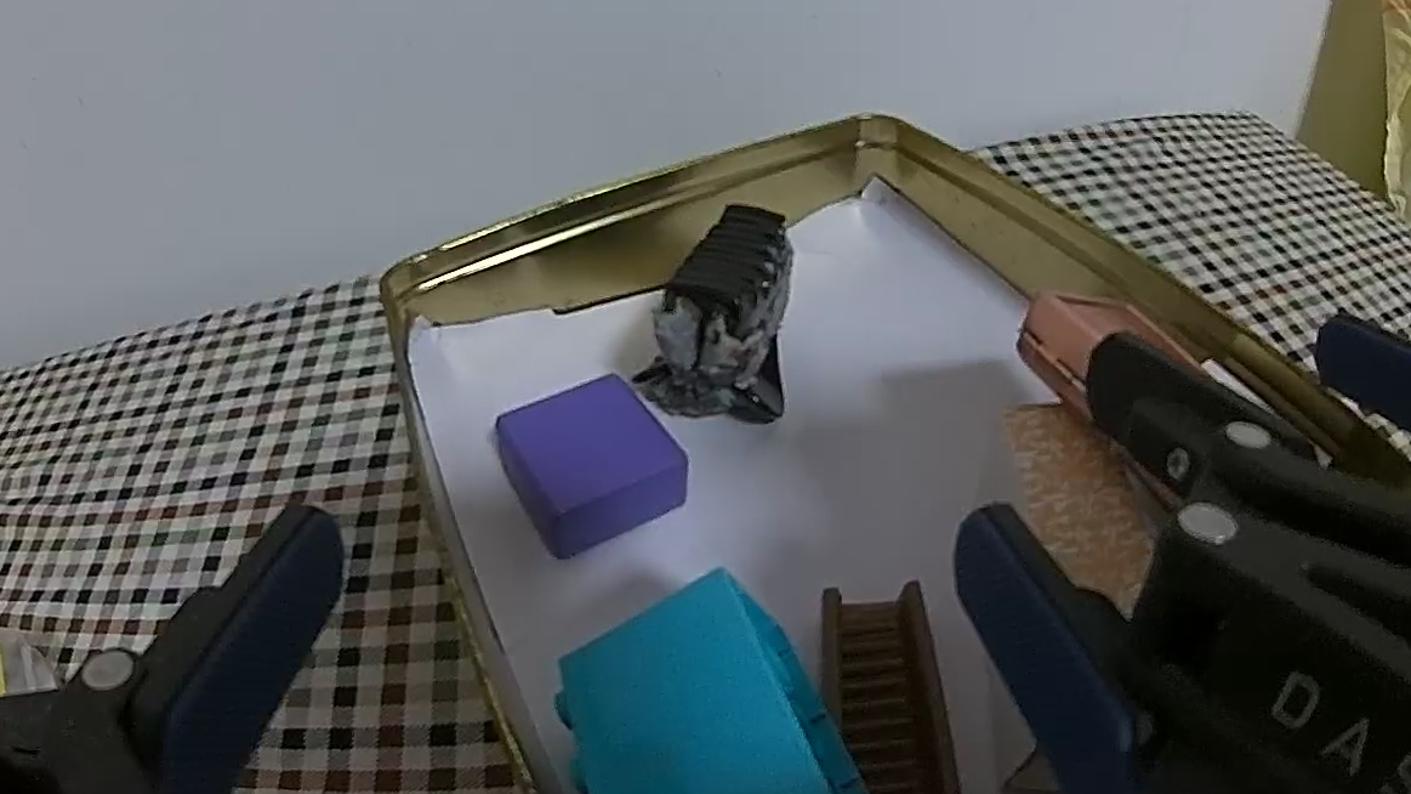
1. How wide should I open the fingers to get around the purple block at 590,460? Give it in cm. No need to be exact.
around 4 cm
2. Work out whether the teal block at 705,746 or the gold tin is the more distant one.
the gold tin
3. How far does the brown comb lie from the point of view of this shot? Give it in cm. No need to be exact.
around 12 cm
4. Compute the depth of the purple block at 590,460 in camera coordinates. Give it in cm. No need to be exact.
around 18 cm
